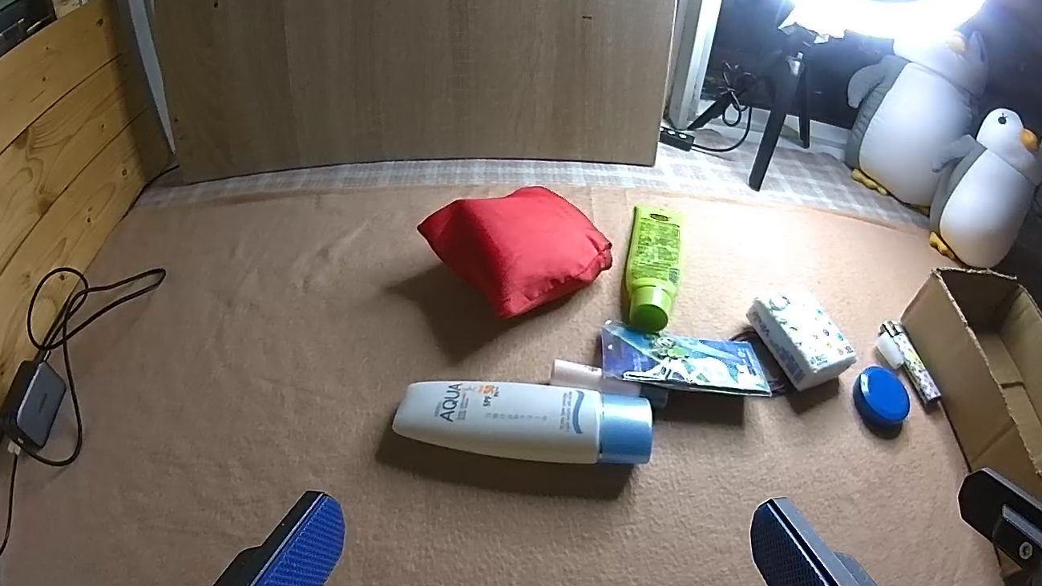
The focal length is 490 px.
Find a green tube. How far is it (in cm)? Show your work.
Pixel: (655, 232)
Edges: (626, 267), (680, 273)
Size in pixels = sqrt((680 - 626)**2 + (273 - 267)**2) = 54 px
True size ~ 4.1 cm
Depth = focal length * true size / size in pixels = 490 * 4.1 / 54 = 37.2 cm
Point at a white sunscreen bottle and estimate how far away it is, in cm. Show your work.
Pixel: (516, 421)
Edges: (398, 409), (652, 433)
Size in pixels = sqrt((652 - 398)**2 + (433 - 409)**2) = 255 px
True size ~ 14.4 cm
Depth = focal length * true size / size in pixels = 490 * 14.4 / 255 = 27.7 cm
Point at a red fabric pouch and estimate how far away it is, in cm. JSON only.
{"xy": [526, 247], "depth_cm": 32.8}
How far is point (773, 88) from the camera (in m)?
0.466
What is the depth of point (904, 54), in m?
0.417
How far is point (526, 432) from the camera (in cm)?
26.4
